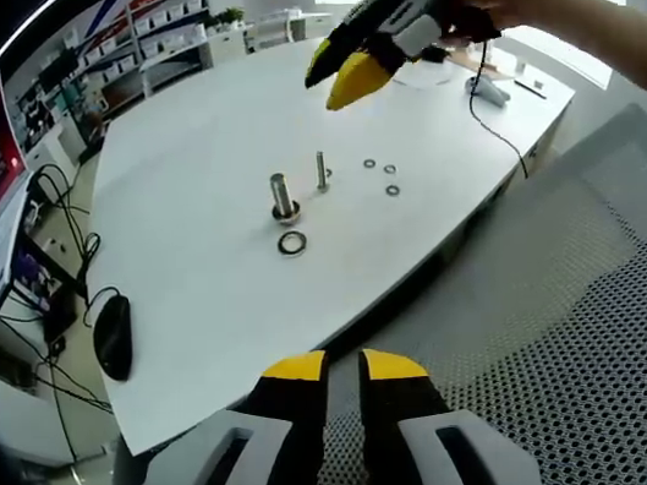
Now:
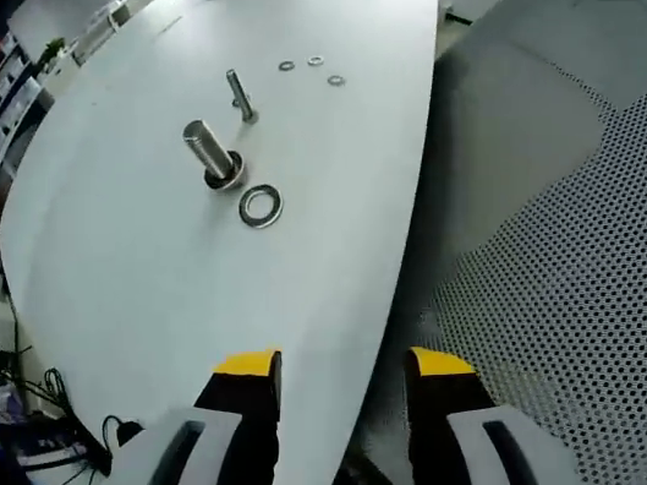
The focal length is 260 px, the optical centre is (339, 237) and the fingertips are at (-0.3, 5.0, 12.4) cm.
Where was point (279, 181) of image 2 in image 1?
[312, 236]
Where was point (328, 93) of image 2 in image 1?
[382, 197]
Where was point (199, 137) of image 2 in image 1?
[278, 184]
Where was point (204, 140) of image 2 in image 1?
[281, 187]
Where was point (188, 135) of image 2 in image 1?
[273, 180]
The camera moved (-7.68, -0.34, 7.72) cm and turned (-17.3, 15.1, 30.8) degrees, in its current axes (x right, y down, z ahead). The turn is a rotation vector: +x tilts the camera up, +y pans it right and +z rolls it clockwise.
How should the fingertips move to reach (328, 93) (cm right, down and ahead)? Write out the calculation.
In image 1: (382, 197)
Lens distortion: large, but it mostly cancels out here
With the camera's turn undone = (382, 197) rotated by (17.3, -15.1, -30.8) degrees = (265, 113)
Parallax in x = 265 − 328 = -63 px
Pixels from centre = 265 − 339 = -74 px
Depth = (focal length × move right − pixels from centre × move ahead) / parallax = (260 × (-7.68) − (-74) × 7.72) / (-63) = (-1996.8 − (-571.28)) / (-63) = -1425.52 / (-63) = 22.6 cm
Right of the camera ≈ -1.1 cm
Down from the camera ≈ -14.0 cm
Offset = (right, down, depth) − fingertips = (-1.1, -14.0, 22.6) − (-0.3, 5.0, 12.4) = (-0.8, -19.0, 10.2) cm
Between the fingers? no
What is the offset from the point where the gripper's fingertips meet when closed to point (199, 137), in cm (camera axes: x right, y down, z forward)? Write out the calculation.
In image 1: (278, 184)
Lens distortion: too large to triangulate
Depth ≈ 14.1 cm
Right of the camera ≈ -9.0 cm
Down from the camera ≈ -6.4 cm
Offset = (right, down, depth) − fingertips = (-9.0, -6.4, 14.1) − (-0.3, 5.0, 12.4) = (-8.7, -11.4, 1.7) cm
Between the fingers? no
